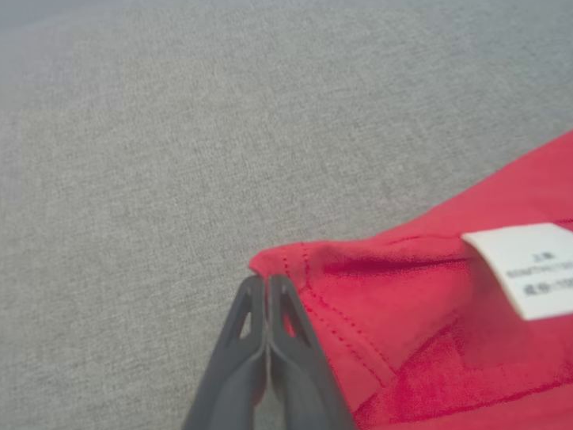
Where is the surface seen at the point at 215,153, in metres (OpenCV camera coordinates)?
(-0.032, -0.027, 0.177)

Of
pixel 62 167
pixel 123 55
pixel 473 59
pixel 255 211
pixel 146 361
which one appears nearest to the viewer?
pixel 146 361

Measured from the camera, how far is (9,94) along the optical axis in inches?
8.71

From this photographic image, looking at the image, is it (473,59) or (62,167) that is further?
(473,59)

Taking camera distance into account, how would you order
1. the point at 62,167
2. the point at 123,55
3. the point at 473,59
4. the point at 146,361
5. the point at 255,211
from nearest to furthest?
the point at 146,361
the point at 255,211
the point at 62,167
the point at 473,59
the point at 123,55

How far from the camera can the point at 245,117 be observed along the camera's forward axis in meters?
0.19

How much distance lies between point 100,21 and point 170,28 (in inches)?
2.28

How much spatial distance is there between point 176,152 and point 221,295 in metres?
0.08

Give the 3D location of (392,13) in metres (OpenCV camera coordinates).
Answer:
(0.060, -0.114, 0.234)

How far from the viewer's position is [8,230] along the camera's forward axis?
16.1cm

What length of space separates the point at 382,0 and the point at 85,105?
181 mm

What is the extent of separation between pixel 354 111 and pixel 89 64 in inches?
6.22

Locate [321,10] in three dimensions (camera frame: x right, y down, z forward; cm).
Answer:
(2.0, -12.0, 24.3)

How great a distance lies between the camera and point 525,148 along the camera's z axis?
168 mm

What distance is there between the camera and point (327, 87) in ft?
0.65

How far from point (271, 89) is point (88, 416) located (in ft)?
0.53

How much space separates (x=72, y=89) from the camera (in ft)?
0.71

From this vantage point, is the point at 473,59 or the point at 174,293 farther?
the point at 473,59

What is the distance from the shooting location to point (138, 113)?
198 mm

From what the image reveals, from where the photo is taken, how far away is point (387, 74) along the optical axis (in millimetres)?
201

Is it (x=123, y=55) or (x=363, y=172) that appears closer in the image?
(x=363, y=172)

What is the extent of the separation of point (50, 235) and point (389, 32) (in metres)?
0.20

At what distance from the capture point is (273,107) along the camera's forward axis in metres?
0.19
